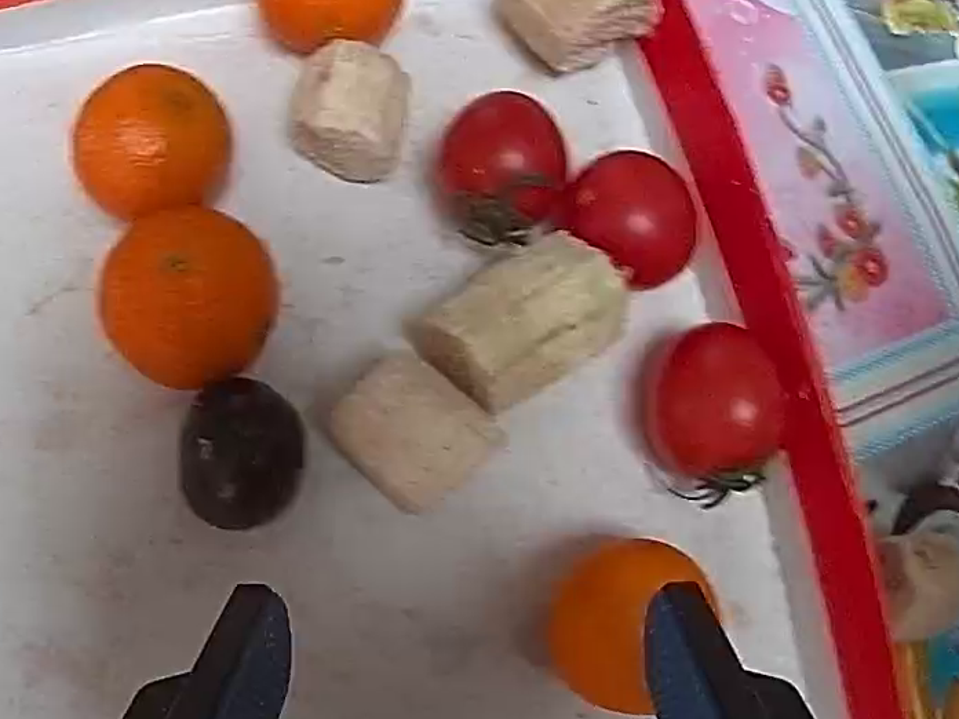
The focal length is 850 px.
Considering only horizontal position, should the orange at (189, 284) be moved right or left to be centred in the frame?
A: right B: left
A

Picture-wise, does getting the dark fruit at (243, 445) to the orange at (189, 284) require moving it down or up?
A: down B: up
B

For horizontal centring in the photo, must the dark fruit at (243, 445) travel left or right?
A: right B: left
A

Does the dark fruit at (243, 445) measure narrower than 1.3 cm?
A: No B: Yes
A

